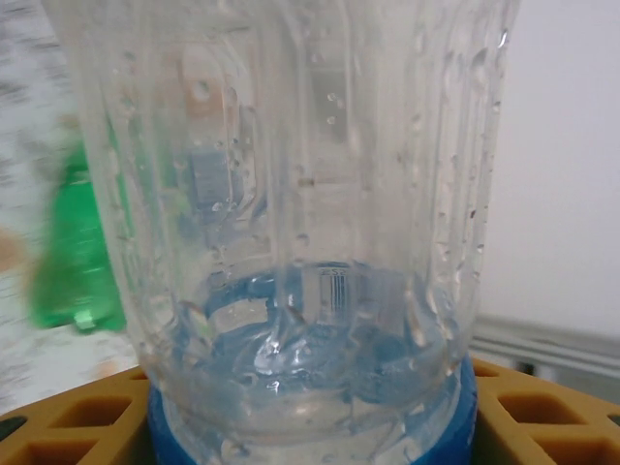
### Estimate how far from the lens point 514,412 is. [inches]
Close to 2.8 inches.

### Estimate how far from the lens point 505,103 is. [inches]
Close to 16.5 inches.

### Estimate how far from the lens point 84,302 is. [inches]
Close to 9.0 inches.

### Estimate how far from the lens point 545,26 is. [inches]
Close to 13.6 inches.

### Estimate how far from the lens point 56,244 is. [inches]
Close to 9.0 inches.

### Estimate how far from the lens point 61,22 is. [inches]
Close to 9.9 inches.

